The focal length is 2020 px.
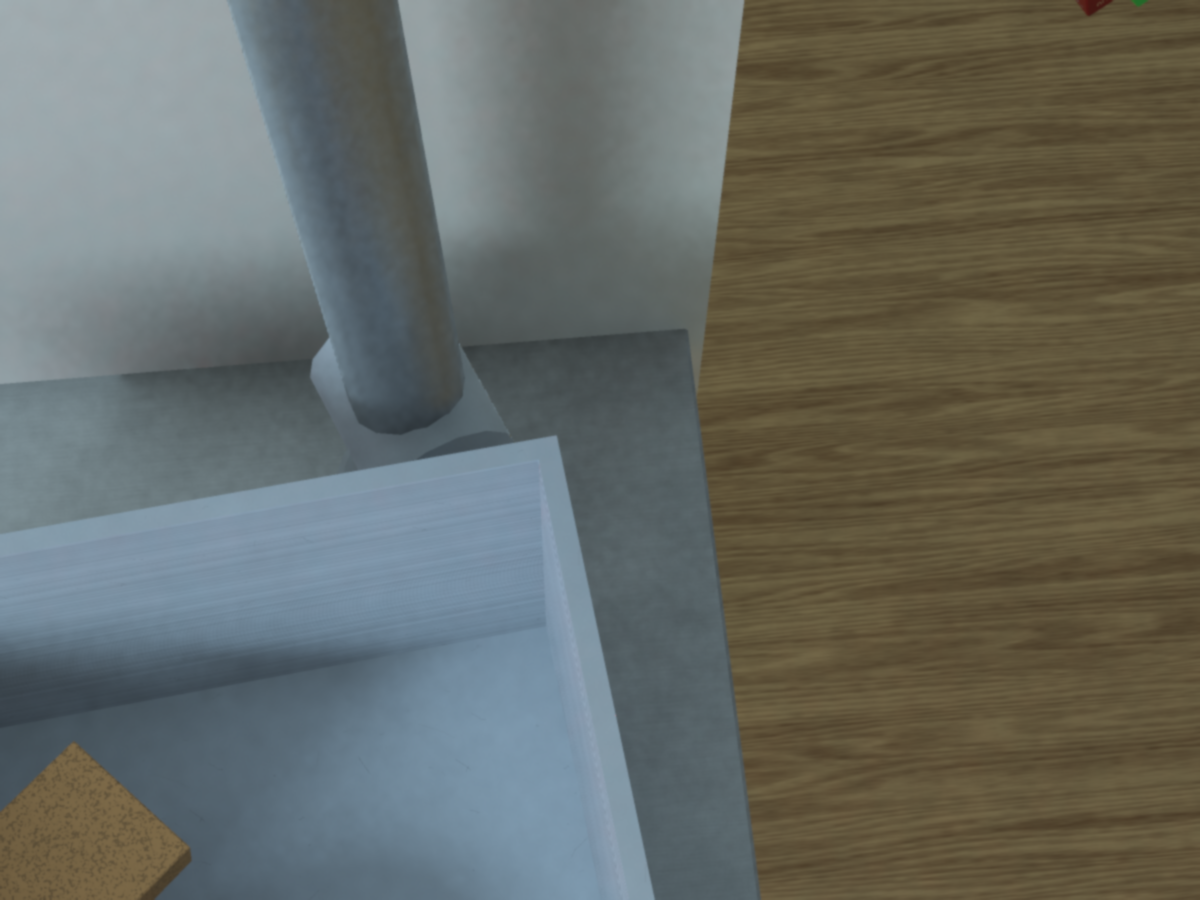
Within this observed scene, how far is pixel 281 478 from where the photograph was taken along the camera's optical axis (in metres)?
1.12

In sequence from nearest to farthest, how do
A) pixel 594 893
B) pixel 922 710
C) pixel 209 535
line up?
pixel 209 535, pixel 594 893, pixel 922 710

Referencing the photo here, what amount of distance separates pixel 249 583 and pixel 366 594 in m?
0.07

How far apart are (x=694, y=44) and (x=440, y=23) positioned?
116 millimetres

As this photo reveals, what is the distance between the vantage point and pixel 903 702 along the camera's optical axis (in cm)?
203.2

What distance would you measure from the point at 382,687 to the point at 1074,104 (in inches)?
59.87

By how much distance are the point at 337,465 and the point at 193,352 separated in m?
0.10

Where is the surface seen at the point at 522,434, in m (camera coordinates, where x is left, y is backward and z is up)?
(0.043, -1.132, 0.009)

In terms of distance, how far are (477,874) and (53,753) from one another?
0.23m

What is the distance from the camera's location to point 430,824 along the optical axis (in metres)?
1.04

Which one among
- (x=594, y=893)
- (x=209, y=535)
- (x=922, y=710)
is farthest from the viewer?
(x=922, y=710)

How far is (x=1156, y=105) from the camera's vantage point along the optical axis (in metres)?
2.33

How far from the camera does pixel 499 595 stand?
3.366 ft

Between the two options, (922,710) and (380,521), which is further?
(922,710)

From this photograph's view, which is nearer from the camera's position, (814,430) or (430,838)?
(430,838)

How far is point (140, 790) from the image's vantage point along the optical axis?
41.06 inches

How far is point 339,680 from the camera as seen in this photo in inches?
42.06

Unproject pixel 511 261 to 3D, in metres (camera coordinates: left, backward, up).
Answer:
(0.047, -1.072, 0.100)

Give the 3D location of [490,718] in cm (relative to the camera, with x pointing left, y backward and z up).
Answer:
(5.7, -106.0, -14.1)

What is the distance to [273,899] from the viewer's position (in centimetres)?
102.0

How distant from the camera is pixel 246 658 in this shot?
103.6 cm

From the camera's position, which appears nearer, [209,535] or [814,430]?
[209,535]

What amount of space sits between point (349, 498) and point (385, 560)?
3.10 inches
